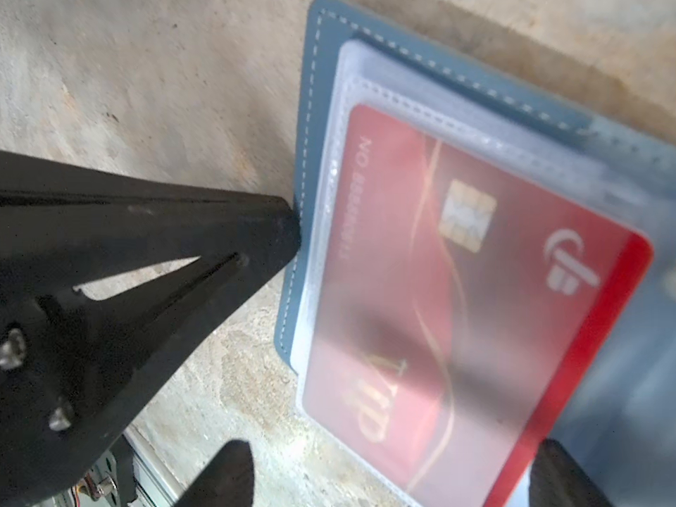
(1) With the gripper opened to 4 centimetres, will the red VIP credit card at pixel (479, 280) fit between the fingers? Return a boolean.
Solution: False
